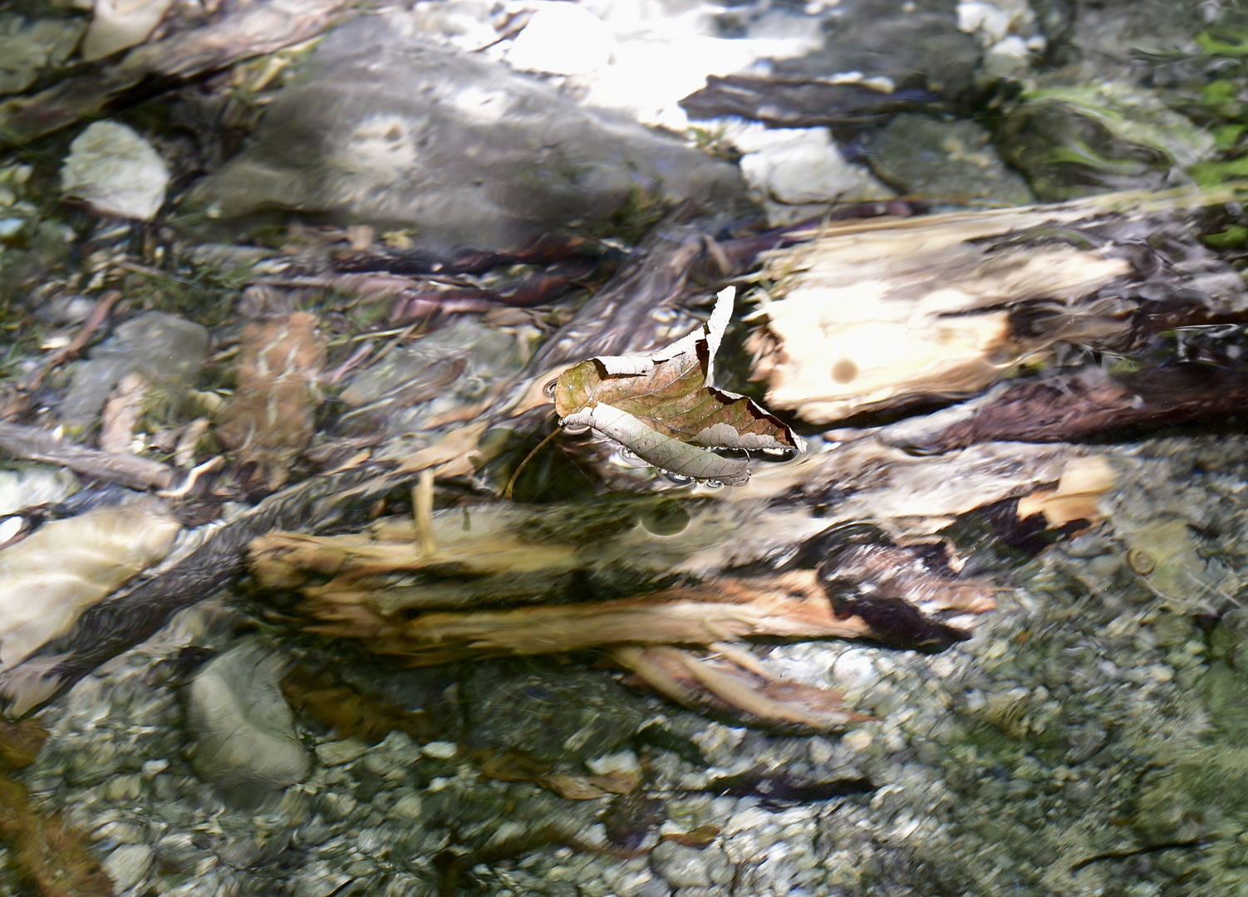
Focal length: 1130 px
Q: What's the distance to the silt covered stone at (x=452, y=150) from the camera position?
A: About 0.398 m from the camera.
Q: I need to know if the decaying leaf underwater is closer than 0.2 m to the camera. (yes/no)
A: No.
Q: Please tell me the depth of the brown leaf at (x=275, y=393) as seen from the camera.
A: Around 0.365 m.
